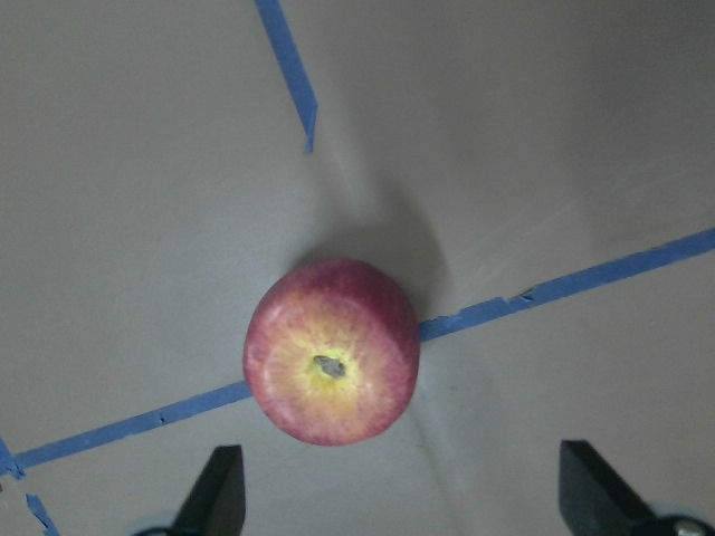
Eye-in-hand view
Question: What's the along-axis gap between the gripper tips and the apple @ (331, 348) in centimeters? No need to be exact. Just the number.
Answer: 4

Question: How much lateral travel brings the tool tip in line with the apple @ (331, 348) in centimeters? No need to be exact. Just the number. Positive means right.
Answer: -2

